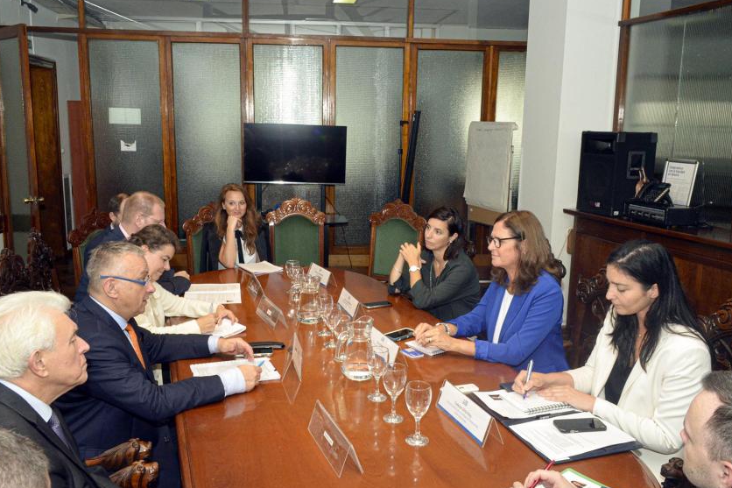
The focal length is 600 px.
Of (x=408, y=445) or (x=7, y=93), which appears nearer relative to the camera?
(x=408, y=445)

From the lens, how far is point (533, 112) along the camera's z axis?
16.7ft

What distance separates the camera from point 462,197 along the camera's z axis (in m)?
6.84

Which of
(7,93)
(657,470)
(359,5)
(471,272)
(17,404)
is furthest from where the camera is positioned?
(359,5)

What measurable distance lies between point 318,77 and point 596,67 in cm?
291

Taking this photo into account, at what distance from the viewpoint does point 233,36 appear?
20.3 ft

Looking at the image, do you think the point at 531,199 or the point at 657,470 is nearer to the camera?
the point at 657,470

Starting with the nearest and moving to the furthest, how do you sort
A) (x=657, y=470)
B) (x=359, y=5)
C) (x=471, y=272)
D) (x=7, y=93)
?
(x=657, y=470)
(x=471, y=272)
(x=7, y=93)
(x=359, y=5)

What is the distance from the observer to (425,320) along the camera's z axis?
2842 mm

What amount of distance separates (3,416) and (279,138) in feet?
16.0

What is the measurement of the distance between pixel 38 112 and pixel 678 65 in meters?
6.86

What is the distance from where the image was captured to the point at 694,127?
4.15m

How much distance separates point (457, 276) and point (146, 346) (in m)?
1.59

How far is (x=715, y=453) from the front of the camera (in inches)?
48.6

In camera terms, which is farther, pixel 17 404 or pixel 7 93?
pixel 7 93

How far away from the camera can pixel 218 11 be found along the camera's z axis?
253 inches

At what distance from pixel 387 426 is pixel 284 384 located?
46cm

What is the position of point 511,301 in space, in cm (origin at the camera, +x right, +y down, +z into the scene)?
(65, 26, 268)

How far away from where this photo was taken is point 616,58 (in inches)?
185

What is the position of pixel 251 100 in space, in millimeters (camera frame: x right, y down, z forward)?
(-1210, -1522, 6312)

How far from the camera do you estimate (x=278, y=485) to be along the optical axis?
1.47m

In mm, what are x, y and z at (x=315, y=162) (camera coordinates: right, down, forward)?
(-523, -846, 6203)

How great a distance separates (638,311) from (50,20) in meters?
7.30
